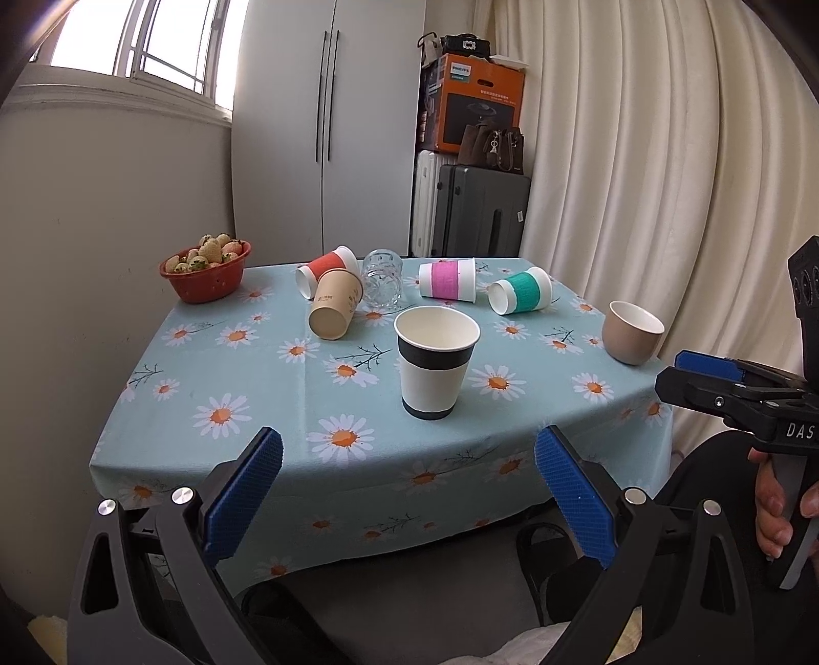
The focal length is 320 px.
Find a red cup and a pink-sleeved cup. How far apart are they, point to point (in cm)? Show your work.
Red cup: at (318, 263), depth ~ 48.6 cm
Pink-sleeved cup: at (447, 279), depth ~ 49.6 cm
Difference in the image plane ~ 20.9 cm
Depth difference = 49.6 - 48.6 = 1.0 cm
Distance = sqrt(difference in the image plane**2 + depth difference**2) = sqrt(20.9**2 + 1.0**2) = 20.9 cm
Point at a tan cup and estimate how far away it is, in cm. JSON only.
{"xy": [336, 310], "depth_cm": 37.8}
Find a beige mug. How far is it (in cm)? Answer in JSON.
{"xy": [631, 333], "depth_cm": 36.5}
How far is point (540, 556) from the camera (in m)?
0.483
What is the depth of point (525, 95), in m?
1.157
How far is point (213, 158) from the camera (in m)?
1.081
